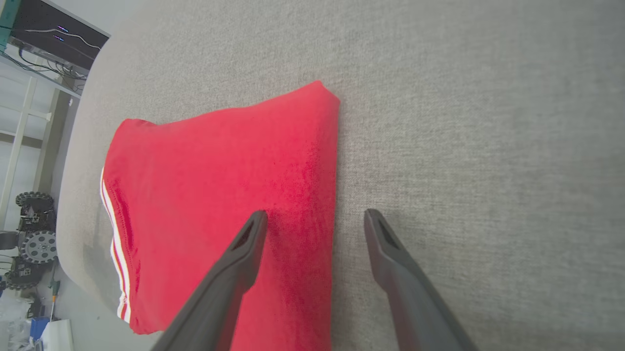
[request] what is distance of the spot at pixel [460, 184] to the camera
[A] 53mm
[B] 98mm
[reply] [B]
[request] Give me the difference in range between the spot at pixel [282, 198] and the spot at pixel [216, 332], the first being farther.
[A] 46mm
[B] 66mm
[reply] [B]
[request] How far away does the spot at pixel [453, 183] sit from the point where this was shot?
[A] 49mm
[B] 99mm
[reply] [B]
[request] What's the camera depth reading for the spot at pixel [341, 211]?
[A] 87mm
[B] 124mm
[C] 62mm
[reply] [B]
[request] Is it the spot at pixel [400, 66] or the spot at pixel [59, 131] that's closer to the camera?
[A] the spot at pixel [400, 66]
[B] the spot at pixel [59, 131]
[reply] [A]
[request] Length of the straight line joining the spot at pixel [400, 66] and the spot at pixel [341, 211]?
[A] 76mm
[B] 122mm
[reply] [A]
[request] Estimate how far the spot at pixel [282, 198] lies from the spot at pixel [216, 332] in the physical scene.
[A] 47mm
[B] 117mm
[C] 184mm
[D] 74mm
[reply] [D]
